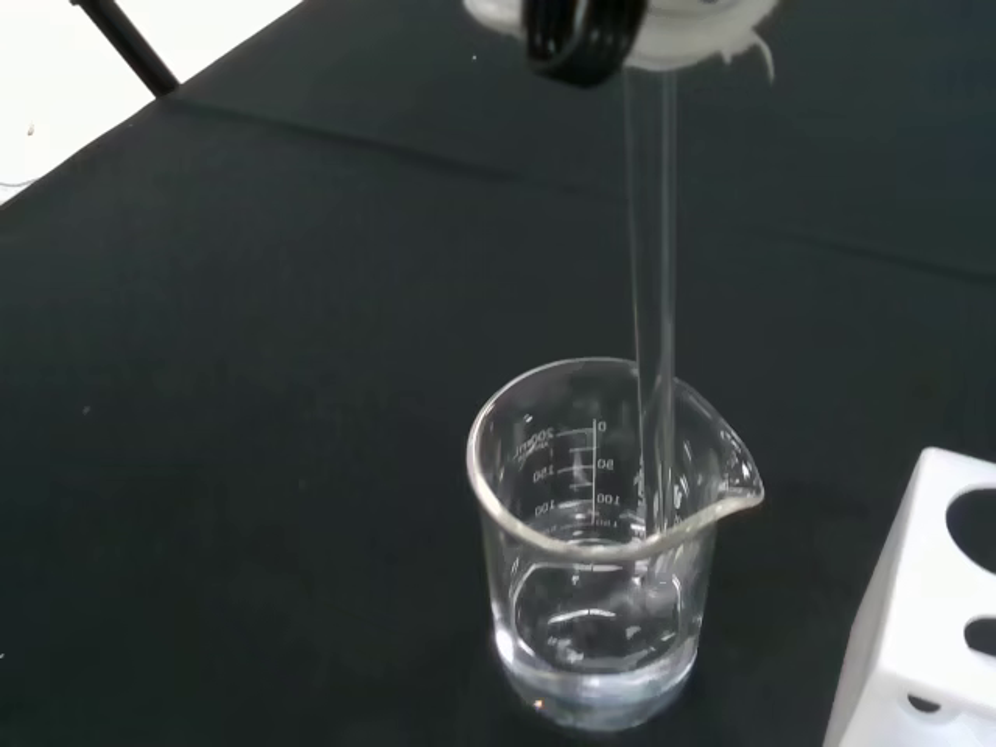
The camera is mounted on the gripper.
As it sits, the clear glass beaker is 3.8 inches tall.
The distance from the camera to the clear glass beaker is 9.7 inches.
